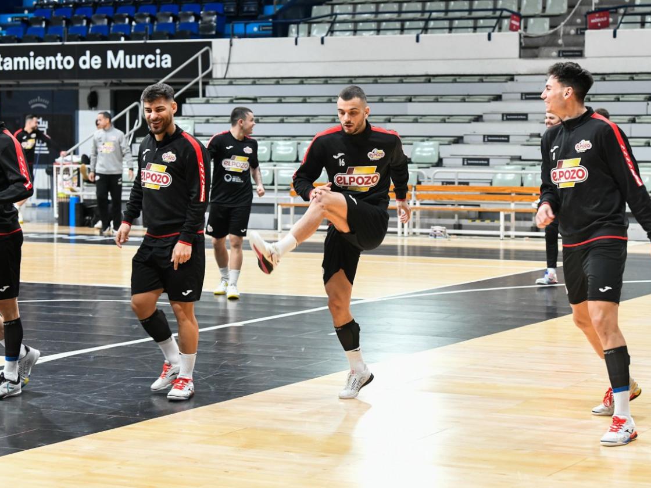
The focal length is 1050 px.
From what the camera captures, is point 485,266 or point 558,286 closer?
point 558,286

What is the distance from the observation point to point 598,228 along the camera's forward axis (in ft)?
16.9

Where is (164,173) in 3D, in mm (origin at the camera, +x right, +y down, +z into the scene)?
(-934, -407, 6086)

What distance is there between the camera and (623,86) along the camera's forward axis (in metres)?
21.3

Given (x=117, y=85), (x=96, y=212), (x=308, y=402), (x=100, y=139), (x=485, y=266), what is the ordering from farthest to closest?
1. (x=117, y=85)
2. (x=96, y=212)
3. (x=100, y=139)
4. (x=485, y=266)
5. (x=308, y=402)

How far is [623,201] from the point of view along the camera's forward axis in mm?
5197

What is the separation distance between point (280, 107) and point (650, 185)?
8.64 meters

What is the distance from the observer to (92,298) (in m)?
10.6

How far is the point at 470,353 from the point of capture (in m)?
7.46

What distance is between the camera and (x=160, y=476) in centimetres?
437

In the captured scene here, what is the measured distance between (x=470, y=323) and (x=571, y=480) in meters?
4.70

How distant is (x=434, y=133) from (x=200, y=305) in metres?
12.6

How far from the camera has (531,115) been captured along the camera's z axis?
21.8 metres

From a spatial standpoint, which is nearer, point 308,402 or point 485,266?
point 308,402

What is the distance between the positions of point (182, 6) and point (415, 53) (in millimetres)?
7090

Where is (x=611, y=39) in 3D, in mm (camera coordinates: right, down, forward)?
(5922, -4247, 21788)

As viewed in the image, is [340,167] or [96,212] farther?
[96,212]

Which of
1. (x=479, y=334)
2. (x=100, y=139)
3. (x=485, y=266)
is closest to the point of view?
(x=479, y=334)

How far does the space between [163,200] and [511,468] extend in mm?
2659

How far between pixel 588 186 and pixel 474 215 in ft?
49.5

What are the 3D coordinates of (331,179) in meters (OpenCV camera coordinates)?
(0.03, -0.39, 6.24)

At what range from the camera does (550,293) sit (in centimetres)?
1119

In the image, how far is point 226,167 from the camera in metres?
10.7
